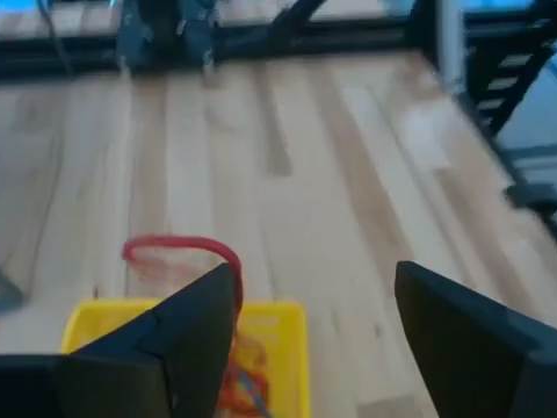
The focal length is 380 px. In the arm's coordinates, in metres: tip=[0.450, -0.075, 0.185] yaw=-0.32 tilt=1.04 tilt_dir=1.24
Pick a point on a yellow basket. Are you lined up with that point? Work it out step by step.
Yellow basket: at (273, 319)
Spot straight below the gripper: (302, 400)
Gap right in the picture ≈ -0.019 m
Gap up in the picture ≈ 0.056 m
Picture right, in the arm's axes = (cos(yaw), sin(yaw)) = (cos(-0.32), sin(-0.32)) = (0.949, -0.315)
Picture up, in the arm's axes = (-sin(yaw), cos(yaw)) = (0.315, 0.949)
Move = gap right * picture right + gap up * picture up = -0.019 * (0.949, -0.315) + 0.056 * (0.315, 0.949) = (0.000, 0.059) m
Goal = tip + move = (0.450, -0.075) + (0.000, 0.059) = (0.450, -0.016) m
Length of the move = sqrt(0.000^2 + 0.059^2) = 0.059 m
Lined up (within 0.02 m)? 0.059 >= 0.02, so no
